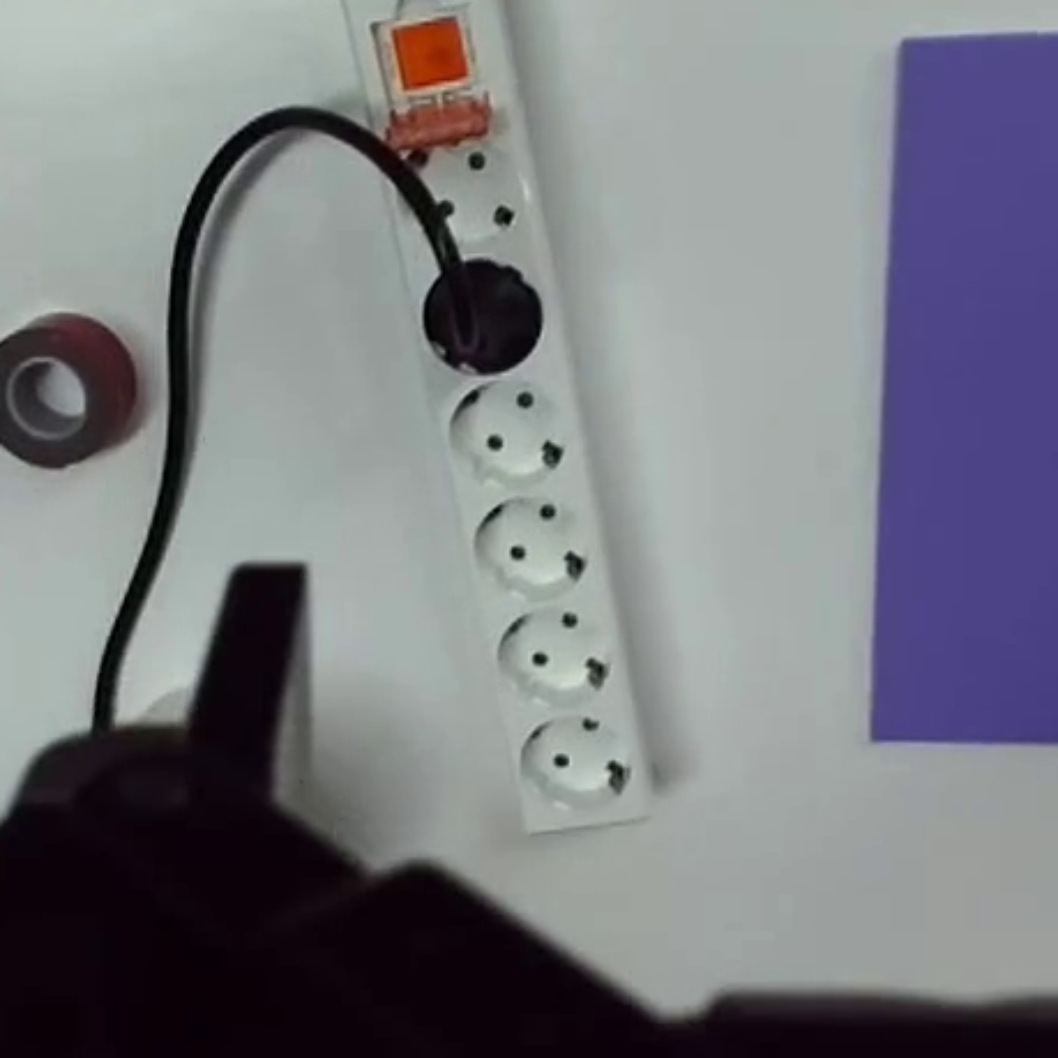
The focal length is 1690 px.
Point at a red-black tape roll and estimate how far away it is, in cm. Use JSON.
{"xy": [72, 344], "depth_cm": 59.3}
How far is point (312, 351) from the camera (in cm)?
60.8
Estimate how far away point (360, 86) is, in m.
0.58
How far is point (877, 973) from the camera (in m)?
0.66
